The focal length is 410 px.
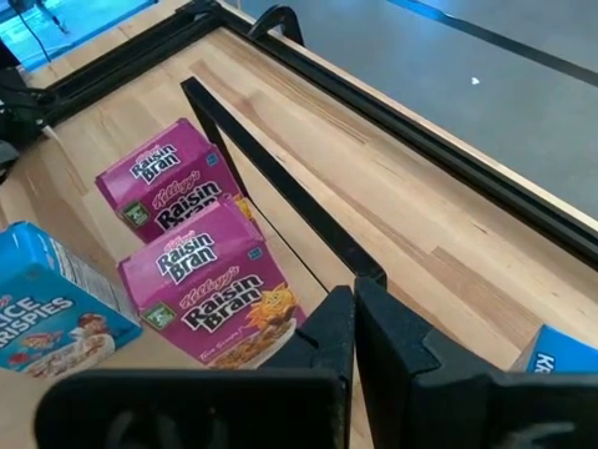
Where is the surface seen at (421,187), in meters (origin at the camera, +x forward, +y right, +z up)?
(0.410, 0.126, 0.038)

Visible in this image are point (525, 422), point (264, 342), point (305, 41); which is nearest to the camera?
point (525, 422)

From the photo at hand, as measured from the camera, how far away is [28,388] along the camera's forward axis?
12.91 inches

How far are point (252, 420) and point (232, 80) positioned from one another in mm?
598

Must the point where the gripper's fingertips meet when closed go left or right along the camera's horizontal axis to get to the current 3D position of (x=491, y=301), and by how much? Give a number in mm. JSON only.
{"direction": "right", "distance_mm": 147}

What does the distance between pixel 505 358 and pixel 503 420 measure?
31.6 centimetres

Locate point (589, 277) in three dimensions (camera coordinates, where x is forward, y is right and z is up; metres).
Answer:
(0.324, 0.241, -0.044)

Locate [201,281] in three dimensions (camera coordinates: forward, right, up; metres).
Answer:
(0.208, -0.050, -0.029)

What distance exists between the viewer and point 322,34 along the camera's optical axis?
223.4 centimetres

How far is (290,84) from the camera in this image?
1.806 feet

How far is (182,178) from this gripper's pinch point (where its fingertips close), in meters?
0.181

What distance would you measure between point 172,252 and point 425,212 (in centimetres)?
26.4

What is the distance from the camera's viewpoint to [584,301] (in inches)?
12.40

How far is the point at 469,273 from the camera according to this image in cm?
35.0

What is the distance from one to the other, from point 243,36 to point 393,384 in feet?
2.184

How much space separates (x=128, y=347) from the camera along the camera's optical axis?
329 mm

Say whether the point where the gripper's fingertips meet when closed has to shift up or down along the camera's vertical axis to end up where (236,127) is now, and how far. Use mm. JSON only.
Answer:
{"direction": "up", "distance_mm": 76}

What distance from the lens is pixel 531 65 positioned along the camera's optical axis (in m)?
1.750

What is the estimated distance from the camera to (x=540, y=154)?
147.9 cm

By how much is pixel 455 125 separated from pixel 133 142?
4.694ft

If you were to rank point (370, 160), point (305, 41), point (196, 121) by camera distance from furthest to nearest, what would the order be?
point (305, 41) → point (196, 121) → point (370, 160)

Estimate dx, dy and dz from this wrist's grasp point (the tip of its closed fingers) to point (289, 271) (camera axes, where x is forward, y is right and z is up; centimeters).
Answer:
(22.8, -2.2, -2.0)

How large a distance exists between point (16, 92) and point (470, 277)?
0.651 meters

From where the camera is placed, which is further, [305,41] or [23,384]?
[305,41]

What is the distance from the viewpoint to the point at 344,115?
49.3 centimetres

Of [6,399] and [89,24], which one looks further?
[89,24]

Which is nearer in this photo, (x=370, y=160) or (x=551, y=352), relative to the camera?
(x=551, y=352)
